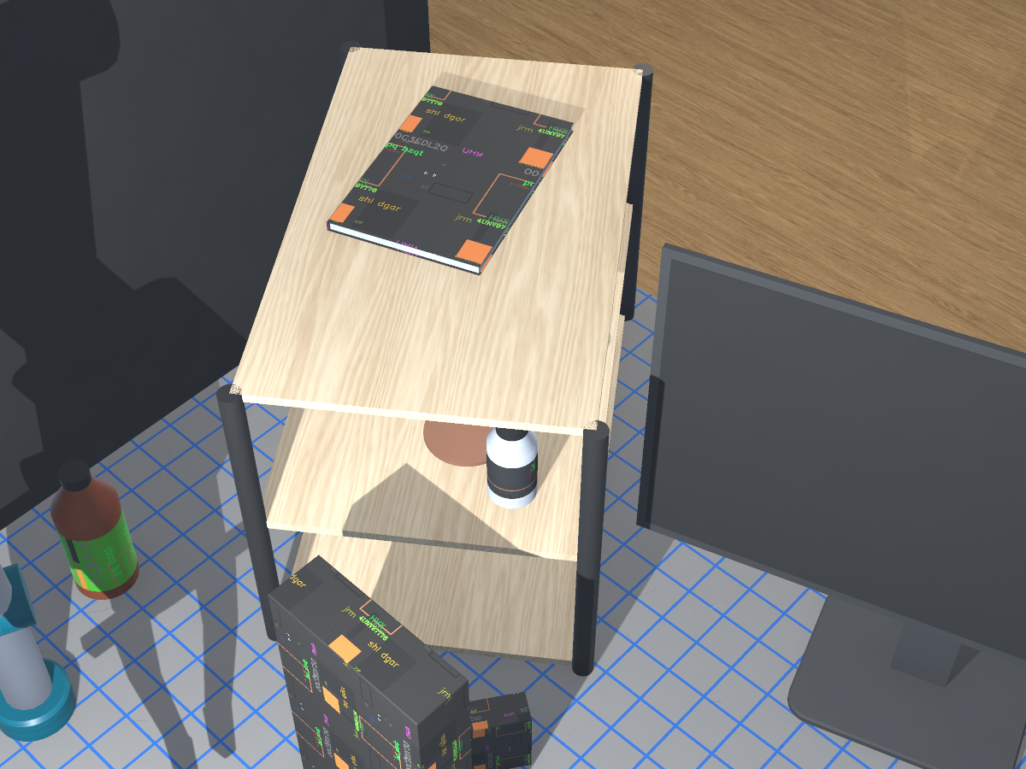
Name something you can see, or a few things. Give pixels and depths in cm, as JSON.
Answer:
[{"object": "bottle", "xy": [511, 466], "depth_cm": 140.4}, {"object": "book", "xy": [452, 179], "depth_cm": 148.3}]

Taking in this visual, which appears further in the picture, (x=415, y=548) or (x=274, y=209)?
(x=274, y=209)

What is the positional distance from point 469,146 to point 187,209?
0.429 m

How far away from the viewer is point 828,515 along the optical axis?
4.606ft

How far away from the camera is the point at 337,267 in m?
1.416

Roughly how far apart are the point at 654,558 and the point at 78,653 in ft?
1.968

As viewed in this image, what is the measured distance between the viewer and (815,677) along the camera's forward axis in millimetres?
1528

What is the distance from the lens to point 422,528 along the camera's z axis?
1434mm

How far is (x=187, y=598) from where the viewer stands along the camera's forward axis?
1604 mm

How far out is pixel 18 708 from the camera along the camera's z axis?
1475 millimetres

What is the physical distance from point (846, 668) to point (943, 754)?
0.123 meters

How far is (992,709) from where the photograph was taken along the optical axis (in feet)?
4.930

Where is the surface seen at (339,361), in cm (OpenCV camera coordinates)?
(-15.0, -2.0, 133.6)

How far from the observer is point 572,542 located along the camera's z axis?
142.2cm

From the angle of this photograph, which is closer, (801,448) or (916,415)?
(916,415)

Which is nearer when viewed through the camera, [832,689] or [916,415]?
[916,415]

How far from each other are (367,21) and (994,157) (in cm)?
170.8

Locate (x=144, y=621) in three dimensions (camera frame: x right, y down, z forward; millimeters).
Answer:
(-377, 243, 1585)
